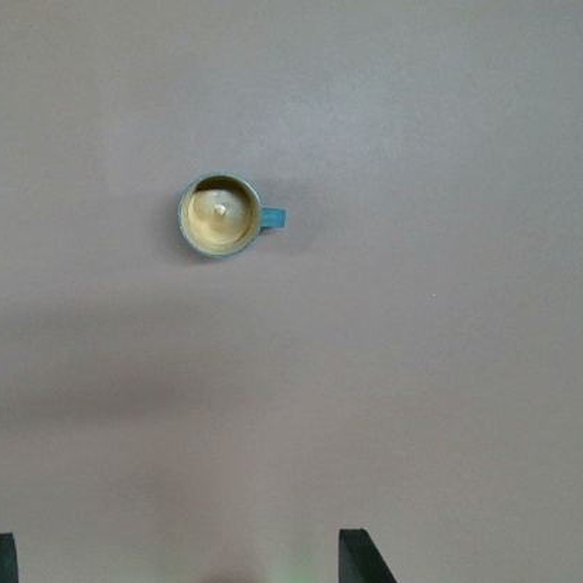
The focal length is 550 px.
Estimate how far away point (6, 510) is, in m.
0.734
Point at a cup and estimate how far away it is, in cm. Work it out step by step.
Location: (221, 212)
Endpoints: (183, 236), (256, 193)
Span in the image = sqrt((256 - 183)**2 + (236 - 193)**2) = 85 px
Real span ~ 9.2 cm
Distance = focal length * real span / span in the image = 550 * 9.2 / 85 = 59.5 cm
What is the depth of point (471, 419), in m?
0.681
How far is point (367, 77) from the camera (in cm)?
58.5
